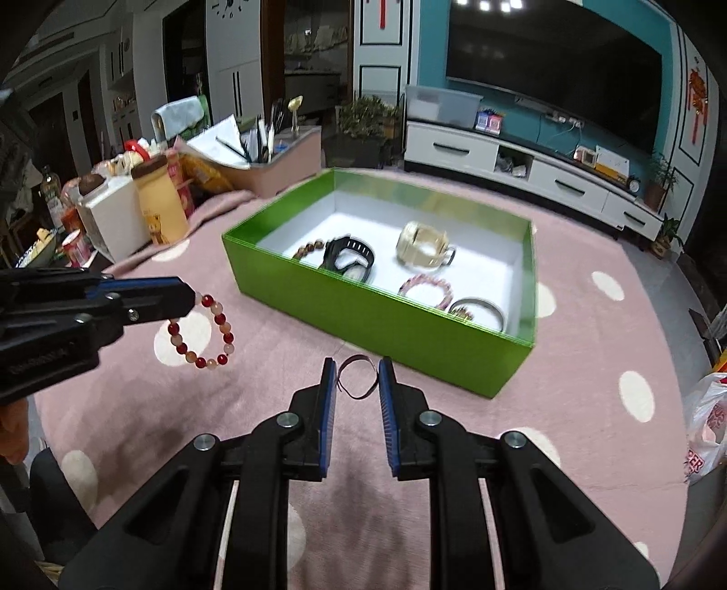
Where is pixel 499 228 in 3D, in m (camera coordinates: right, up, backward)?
(0.172, 0.081, -0.307)

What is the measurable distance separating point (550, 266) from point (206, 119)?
0.798m

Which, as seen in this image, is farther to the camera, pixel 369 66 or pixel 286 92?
pixel 286 92

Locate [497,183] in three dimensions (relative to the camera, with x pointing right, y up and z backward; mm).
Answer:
(917, 737, -1590)

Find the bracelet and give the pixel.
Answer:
(202,331)

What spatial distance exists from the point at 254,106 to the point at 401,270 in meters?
2.749

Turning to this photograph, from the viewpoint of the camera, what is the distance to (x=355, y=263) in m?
0.293

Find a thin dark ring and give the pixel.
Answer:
(358, 378)

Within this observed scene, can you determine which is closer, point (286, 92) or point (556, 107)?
point (556, 107)

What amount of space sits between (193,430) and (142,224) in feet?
1.240

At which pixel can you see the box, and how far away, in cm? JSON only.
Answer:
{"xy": [364, 309], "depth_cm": 20.4}

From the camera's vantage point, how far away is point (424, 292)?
29.1cm

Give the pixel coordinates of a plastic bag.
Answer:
(709, 422)

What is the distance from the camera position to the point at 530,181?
4.752 feet

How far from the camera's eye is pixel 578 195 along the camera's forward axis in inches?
52.06

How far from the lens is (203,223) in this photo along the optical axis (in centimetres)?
40.6

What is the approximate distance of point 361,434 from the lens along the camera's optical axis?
185mm

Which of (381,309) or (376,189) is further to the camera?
(376,189)

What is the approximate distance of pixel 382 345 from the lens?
221 mm

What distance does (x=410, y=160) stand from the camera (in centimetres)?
171.2

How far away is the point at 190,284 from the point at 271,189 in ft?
0.815
